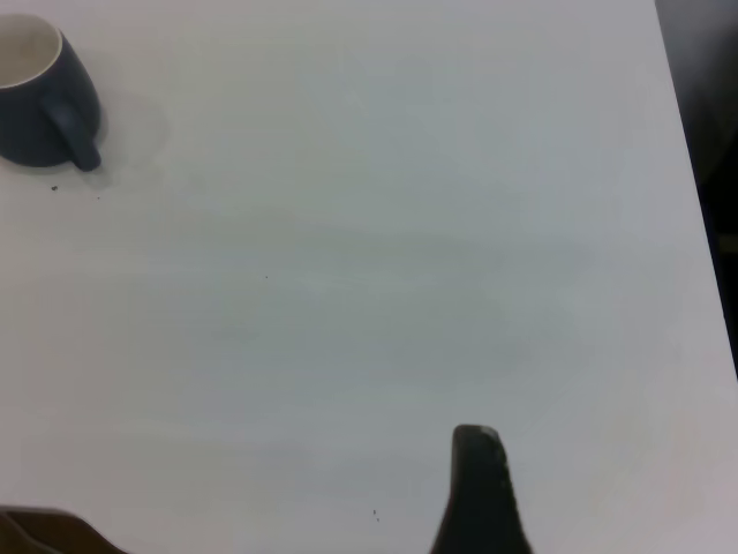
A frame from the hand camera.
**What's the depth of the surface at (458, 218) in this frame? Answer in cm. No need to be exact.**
about 55 centimeters

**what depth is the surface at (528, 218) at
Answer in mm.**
about 554 millimeters

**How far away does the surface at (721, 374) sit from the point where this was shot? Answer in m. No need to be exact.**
about 0.49 meters

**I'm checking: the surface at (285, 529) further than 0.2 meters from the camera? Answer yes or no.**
yes

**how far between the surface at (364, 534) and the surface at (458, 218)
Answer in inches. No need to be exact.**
about 10 inches

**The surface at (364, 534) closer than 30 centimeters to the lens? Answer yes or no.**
no

